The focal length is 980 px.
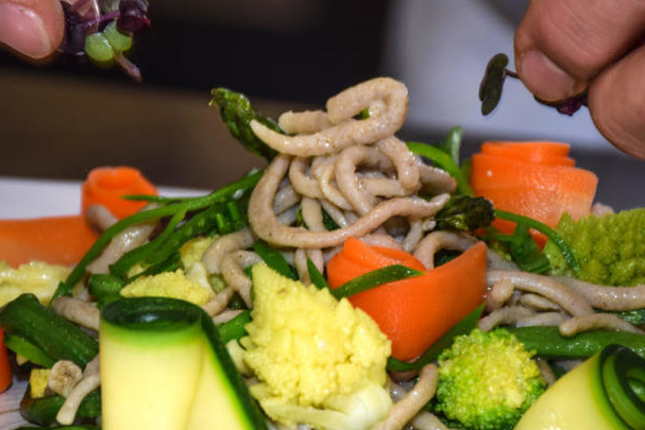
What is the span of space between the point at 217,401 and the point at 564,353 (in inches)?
35.0

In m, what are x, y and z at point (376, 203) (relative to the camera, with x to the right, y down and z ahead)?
(0.12, -0.03, 2.22)

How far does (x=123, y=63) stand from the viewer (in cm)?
186

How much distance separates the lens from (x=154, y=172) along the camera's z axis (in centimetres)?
546

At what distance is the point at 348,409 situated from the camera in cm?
181

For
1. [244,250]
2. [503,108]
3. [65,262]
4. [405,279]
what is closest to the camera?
[405,279]

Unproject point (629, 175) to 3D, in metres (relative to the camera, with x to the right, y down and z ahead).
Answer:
(1.64, -0.21, 5.27)

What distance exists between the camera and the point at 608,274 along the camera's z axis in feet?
7.66

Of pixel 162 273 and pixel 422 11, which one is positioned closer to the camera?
pixel 162 273

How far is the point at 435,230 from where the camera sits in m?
2.26

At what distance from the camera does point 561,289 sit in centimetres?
222

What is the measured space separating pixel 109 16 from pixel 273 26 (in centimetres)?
519

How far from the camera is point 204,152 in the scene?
636cm

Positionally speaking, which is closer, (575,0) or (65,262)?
(575,0)

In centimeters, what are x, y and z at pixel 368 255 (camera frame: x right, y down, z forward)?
(9, 8, 200)

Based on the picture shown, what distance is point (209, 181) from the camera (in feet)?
17.1

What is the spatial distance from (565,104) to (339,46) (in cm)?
503

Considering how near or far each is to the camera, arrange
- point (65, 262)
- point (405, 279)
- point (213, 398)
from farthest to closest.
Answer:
1. point (65, 262)
2. point (405, 279)
3. point (213, 398)

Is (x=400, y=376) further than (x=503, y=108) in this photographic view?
No

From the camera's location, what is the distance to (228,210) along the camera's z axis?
7.79 feet

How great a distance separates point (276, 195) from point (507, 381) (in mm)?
732

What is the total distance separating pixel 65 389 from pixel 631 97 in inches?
48.1

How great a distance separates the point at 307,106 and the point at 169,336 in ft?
17.1
